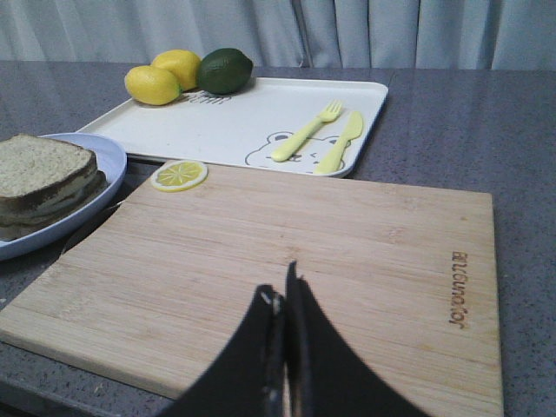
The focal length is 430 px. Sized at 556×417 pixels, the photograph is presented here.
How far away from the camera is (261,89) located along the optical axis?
26.78 inches

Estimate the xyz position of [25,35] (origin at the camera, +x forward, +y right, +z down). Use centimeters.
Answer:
(93.4, -54.1, -35.4)

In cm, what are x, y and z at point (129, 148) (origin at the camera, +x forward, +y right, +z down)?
(54.5, -18.5, -6.3)

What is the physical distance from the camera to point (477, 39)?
2.148 ft

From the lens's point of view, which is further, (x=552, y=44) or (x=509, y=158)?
(x=552, y=44)

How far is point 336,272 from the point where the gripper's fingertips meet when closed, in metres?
0.20

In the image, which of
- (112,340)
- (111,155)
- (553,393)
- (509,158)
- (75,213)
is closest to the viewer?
(553,393)

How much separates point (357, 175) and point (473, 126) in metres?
0.18

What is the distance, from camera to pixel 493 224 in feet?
1.11

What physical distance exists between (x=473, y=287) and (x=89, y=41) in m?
0.88

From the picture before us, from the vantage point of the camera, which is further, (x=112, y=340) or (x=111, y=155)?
(x=111, y=155)

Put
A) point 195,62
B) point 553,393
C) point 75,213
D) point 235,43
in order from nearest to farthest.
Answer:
point 553,393 → point 75,213 → point 195,62 → point 235,43

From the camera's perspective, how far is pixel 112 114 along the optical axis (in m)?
0.63

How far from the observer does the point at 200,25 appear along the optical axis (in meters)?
0.79

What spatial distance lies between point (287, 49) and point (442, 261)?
55.4 cm

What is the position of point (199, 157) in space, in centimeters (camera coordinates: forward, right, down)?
(50.9, -9.0, -4.9)

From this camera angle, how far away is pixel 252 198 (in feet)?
1.32

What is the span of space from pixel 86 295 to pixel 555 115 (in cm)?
54.6

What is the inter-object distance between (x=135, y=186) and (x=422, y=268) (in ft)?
1.04

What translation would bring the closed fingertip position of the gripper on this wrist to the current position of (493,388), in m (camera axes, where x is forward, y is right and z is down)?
(0.113, 0.113, 0.069)

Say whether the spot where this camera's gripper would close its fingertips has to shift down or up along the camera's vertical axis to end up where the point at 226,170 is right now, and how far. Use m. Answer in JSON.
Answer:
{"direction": "up", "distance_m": 0.061}

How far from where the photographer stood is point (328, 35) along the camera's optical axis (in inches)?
28.07

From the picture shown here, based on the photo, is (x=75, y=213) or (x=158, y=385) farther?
(x=75, y=213)

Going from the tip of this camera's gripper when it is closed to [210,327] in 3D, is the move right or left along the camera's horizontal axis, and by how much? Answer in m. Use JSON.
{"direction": "left", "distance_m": 0.045}

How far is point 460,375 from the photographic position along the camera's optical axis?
9.34 inches

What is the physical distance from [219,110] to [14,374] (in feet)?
1.41

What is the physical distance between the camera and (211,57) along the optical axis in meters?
0.65
